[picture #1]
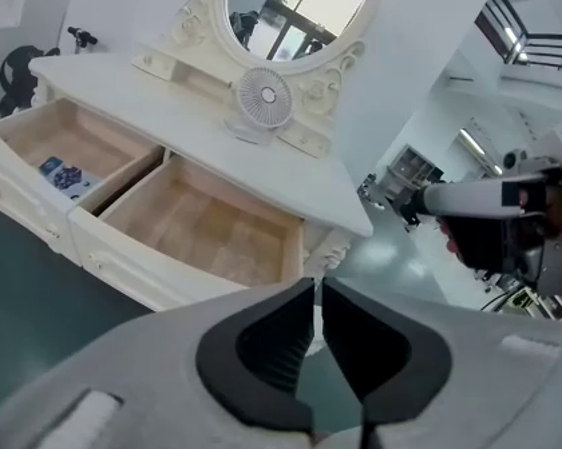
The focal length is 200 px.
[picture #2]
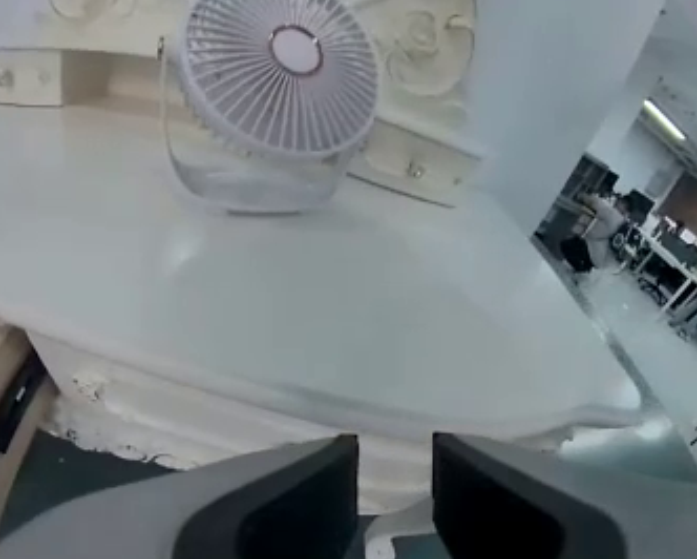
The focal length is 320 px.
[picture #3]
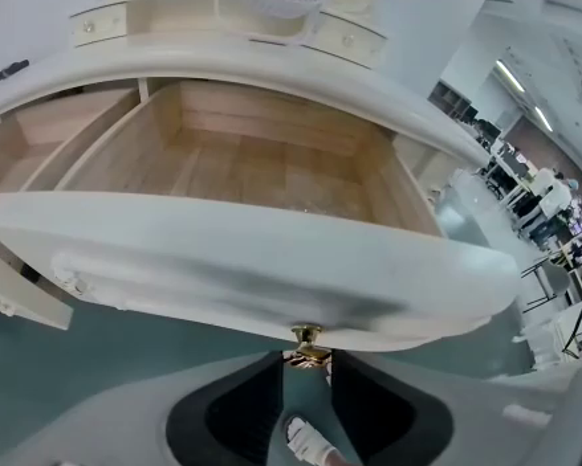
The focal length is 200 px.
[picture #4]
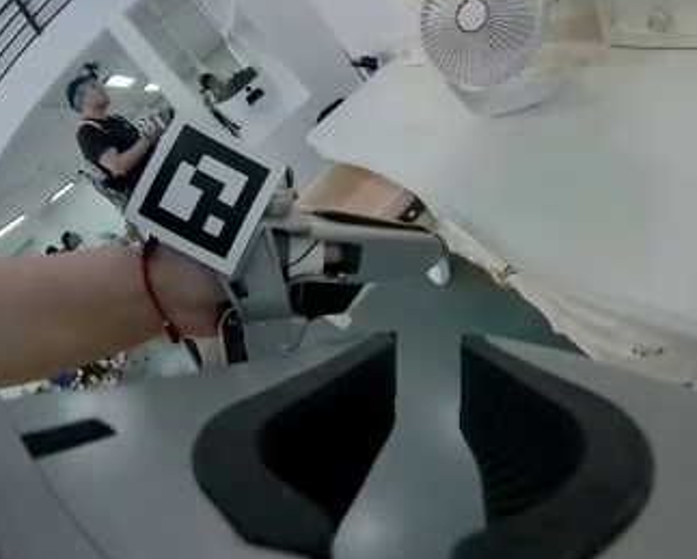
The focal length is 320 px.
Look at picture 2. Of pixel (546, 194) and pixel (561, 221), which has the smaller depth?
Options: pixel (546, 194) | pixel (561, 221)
pixel (546, 194)
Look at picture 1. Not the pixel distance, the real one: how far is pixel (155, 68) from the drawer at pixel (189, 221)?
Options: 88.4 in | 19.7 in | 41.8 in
19.7 in
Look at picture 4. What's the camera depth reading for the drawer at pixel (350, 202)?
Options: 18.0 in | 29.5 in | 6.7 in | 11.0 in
29.5 in
